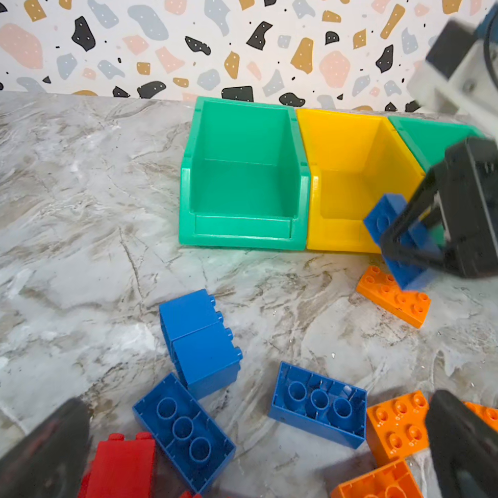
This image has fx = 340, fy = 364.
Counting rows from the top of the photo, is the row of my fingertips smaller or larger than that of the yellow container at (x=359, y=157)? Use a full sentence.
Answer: The row number is larger for the fingertips.
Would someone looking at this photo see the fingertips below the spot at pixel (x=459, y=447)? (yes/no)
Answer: No.
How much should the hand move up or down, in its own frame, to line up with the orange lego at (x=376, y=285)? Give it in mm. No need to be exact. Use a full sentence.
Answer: The up/down offset of the orange lego at (x=376, y=285) from the tool axis, in the gripper's own frame, is 111 mm down.
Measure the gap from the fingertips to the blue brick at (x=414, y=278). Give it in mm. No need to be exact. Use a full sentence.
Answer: The distance from the fingertips to the blue brick at (x=414, y=278) is 192 mm.
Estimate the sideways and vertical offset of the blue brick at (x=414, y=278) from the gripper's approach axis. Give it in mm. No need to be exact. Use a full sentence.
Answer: The in-plane displacement from the gripper axis to the blue brick at (x=414, y=278) amounts to 115 mm right and 62 mm down.
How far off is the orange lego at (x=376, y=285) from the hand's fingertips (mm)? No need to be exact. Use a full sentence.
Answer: The orange lego at (x=376, y=285) lies roughly 255 mm from the fingertips.
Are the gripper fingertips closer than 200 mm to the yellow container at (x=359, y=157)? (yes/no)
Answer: No
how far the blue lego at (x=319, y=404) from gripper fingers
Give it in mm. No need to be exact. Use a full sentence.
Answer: The Euclidean distance from the gripper fingertips to the blue lego at (x=319, y=404) is 169 mm.
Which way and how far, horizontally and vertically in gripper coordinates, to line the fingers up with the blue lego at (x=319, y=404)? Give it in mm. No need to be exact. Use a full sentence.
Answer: The sideways and vertical offset from the gripper's axis to the blue lego at (x=319, y=404) is 44 mm right and 131 mm down.
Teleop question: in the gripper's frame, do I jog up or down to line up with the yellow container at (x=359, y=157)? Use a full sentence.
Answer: For pointing at the yellow container at (x=359, y=157), the required vertical shift in the tool frame is down.
